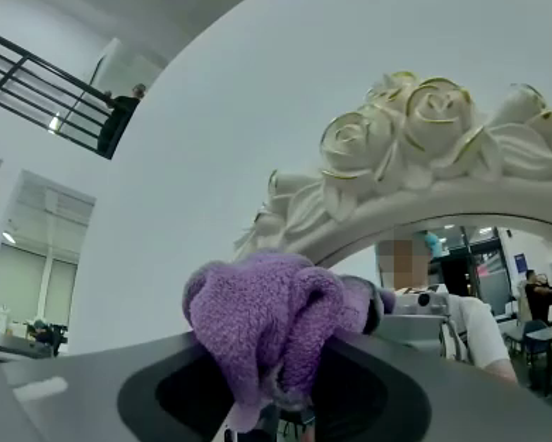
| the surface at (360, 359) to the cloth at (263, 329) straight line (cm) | 3.4 |
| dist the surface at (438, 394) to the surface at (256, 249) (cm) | 14.1 |
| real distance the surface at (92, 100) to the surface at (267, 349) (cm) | 354.2 |
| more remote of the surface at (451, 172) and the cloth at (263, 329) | surface at (451, 172) |
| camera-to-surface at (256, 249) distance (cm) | 16.4 |
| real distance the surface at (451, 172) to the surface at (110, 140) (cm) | 299.7 |
